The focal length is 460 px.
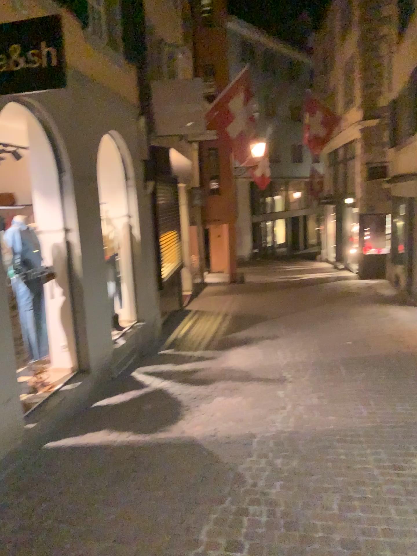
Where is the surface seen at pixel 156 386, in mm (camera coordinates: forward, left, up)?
(4957, 547, -1227)

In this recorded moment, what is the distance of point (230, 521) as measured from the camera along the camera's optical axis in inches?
104

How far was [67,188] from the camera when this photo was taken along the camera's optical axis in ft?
14.8

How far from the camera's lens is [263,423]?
13.1 feet

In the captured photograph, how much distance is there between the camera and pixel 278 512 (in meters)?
2.71

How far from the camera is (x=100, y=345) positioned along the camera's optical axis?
4961 millimetres

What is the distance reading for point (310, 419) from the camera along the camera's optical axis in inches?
159

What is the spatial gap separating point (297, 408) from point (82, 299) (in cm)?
237

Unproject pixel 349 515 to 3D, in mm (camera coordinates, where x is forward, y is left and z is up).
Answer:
(2676, -820, -1402)

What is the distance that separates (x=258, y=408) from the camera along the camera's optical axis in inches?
170

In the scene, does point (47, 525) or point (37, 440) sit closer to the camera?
point (47, 525)

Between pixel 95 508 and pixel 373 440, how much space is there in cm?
214

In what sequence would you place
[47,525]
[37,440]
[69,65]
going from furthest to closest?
1. [69,65]
2. [37,440]
3. [47,525]

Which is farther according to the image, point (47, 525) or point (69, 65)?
point (69, 65)

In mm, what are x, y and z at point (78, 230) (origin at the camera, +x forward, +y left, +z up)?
(4641, 1295, 417)

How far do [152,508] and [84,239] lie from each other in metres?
2.76

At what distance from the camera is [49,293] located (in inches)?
174

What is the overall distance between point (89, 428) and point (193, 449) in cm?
101

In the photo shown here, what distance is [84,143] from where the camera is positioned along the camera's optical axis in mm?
4746

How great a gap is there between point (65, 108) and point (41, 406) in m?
2.77

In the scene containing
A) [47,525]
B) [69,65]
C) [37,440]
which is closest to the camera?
[47,525]

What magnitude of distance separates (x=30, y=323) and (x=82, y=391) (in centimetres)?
96
